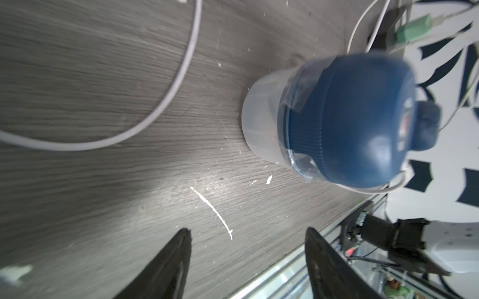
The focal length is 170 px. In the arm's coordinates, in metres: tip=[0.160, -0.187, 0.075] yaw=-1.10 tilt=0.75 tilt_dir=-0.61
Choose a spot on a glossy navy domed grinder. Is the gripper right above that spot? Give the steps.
Glossy navy domed grinder: at (349, 116)
Going straight down, the gripper lands at: (197, 198)
Offset right in the picture ≈ 0.046 m
Offset up in the picture ≈ 0.064 m
Picture right, in the arm's axes = (cos(yaw), sin(yaw)) = (cos(-1.10), sin(-1.10)) = (0.454, -0.891)
Picture up, in the arm's axes = (-sin(yaw), cos(yaw)) = (0.891, 0.454)
Move = offset right × picture right + offset up × picture up = 0.046 × (0.454, -0.891) + 0.064 × (0.891, 0.454) = (0.078, -0.012) m
New position = tip + move = (0.160, -0.187) + (0.078, -0.012) = (0.238, -0.199) m
Distance to move = √(0.078² + (-0.012)²) = 0.079 m
Lined up (within 0.02 m)? 0.079 ≥ 0.02, so no
